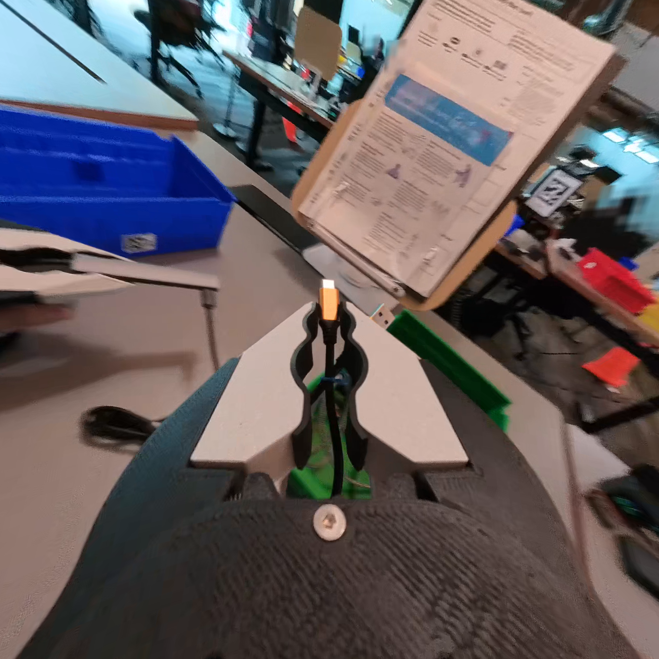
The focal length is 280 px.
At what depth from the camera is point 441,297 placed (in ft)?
1.565

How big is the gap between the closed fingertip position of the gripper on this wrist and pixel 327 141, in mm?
464

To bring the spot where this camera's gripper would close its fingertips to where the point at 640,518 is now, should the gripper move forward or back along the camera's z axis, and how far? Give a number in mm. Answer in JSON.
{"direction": "forward", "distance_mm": 331}

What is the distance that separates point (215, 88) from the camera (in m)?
3.670

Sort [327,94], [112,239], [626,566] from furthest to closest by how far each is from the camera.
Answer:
[327,94], [626,566], [112,239]

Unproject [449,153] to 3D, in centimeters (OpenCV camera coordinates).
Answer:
(19.3, -28.4, 44.5)

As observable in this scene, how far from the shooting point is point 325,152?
1.618ft

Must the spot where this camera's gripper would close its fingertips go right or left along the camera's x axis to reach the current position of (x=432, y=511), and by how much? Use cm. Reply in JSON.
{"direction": "right", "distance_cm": 1.9}

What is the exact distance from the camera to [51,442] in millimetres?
252

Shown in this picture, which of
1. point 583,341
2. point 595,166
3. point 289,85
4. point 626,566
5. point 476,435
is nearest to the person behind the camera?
point 476,435

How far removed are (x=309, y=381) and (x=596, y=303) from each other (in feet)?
5.845

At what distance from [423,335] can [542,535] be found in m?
0.415

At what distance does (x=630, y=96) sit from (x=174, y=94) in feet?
22.710

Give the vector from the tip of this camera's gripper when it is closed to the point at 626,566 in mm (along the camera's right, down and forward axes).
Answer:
(465, 386, 280)

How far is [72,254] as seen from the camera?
0.819 feet

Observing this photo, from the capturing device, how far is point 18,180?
1.350 ft

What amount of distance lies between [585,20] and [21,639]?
7.418 metres

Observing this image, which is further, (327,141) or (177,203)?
(327,141)

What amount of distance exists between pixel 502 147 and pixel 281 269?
416mm

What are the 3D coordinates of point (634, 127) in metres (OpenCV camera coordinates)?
(5.135, -3.403, 4.651)

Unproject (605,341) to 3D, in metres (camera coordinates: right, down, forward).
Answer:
(3.425, 0.151, 3.425)

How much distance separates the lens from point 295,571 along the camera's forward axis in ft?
0.144

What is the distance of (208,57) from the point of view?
4443mm

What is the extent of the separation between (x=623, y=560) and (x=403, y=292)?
0.552 metres

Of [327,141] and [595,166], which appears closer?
[327,141]

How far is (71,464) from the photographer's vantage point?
24.8cm

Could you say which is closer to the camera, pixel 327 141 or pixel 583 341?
pixel 327 141
